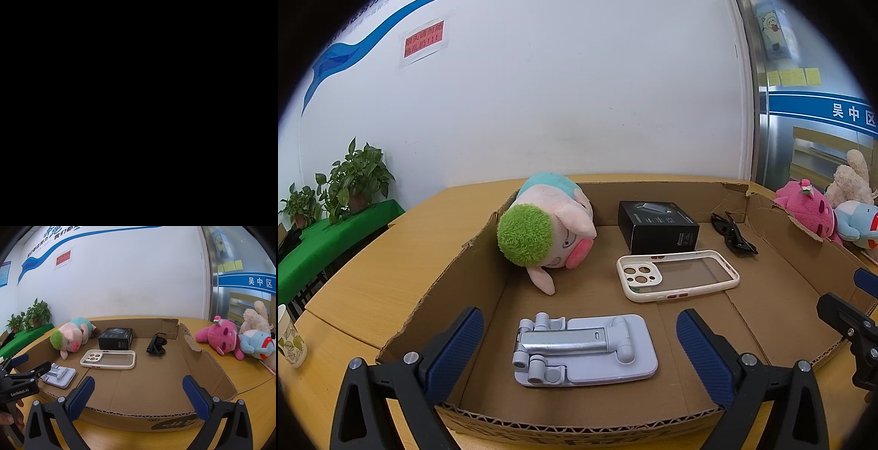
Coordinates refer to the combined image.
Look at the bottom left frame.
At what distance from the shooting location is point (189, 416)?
3.29 inches

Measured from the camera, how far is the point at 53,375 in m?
0.192

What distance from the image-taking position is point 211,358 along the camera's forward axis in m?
0.153

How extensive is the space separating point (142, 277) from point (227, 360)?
81.0 cm

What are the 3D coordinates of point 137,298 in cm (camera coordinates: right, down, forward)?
(-0.3, -39.0, 81.6)

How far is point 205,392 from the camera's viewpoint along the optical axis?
0.070 m

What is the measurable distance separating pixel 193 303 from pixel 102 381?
91.2 cm

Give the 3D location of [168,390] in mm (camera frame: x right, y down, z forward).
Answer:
(60, 88, 189)

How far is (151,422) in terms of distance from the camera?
0.298ft

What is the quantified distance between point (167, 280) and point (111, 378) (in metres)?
0.836

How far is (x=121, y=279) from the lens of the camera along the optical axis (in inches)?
29.56

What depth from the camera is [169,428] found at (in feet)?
0.342

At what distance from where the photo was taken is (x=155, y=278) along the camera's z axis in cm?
72.3

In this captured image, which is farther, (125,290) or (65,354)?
(125,290)

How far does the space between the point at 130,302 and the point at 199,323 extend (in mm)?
575

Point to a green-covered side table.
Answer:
(25, 336)

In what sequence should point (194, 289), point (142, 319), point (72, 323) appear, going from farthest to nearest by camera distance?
point (194, 289)
point (142, 319)
point (72, 323)

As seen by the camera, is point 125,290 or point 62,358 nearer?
point 62,358

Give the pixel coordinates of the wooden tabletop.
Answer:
(250, 377)

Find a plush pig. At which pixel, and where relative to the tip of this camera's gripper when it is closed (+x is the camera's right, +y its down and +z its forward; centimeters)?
(70, 336), offset (-19.4, -6.2, 13.2)
